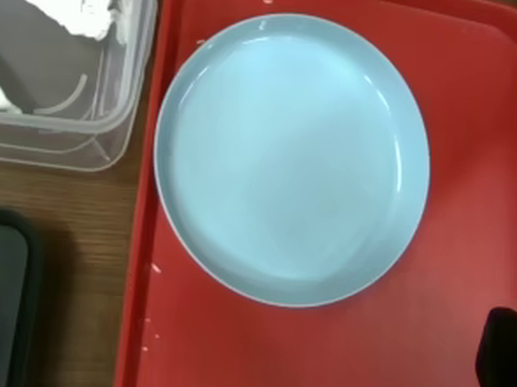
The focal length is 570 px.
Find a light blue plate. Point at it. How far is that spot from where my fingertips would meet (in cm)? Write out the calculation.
Where the fingertips would meet: at (202, 337), depth: about 9.5 cm
Light blue plate: at (295, 144), depth: about 37.6 cm
Ahead = object depth - fingertip depth = 37.6 - 9.5 = 28.1 cm
Right of the fingertips: about 5.8 cm
Down from the fingertips: about -2.9 cm
Distance = sqrt(ahead^2 + right^2 + down^2) = sqrt(28.1^2 + 5.8^2 + (-2.9)^2) = 28.8 cm
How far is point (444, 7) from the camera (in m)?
0.42
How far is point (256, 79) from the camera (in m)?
0.37
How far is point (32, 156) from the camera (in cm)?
33.8
